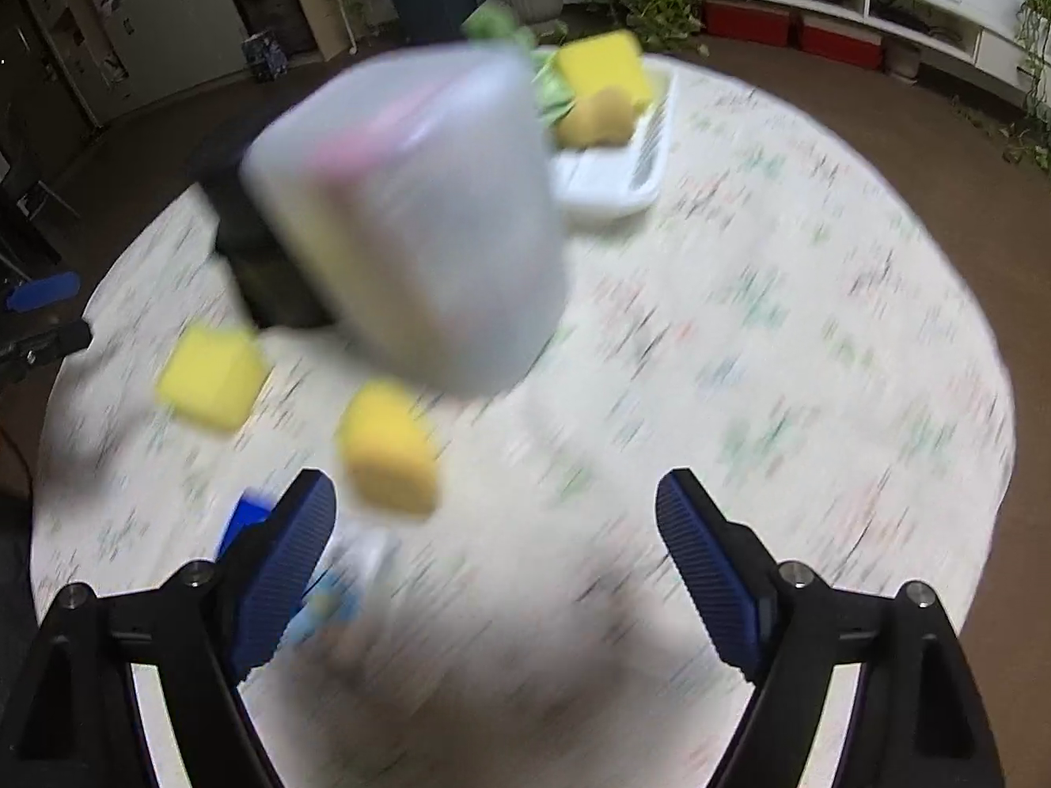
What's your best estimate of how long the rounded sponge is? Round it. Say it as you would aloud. two inches
